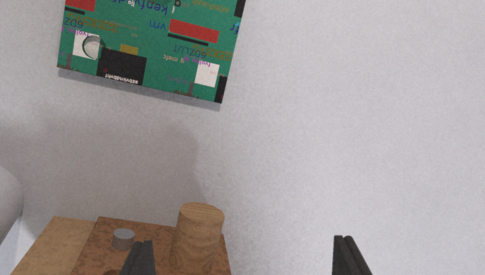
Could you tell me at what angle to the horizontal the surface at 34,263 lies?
90 degrees

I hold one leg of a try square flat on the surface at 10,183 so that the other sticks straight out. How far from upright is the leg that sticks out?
83 degrees

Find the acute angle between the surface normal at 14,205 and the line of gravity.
83 degrees

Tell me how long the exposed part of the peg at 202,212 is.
3.6 centimeters

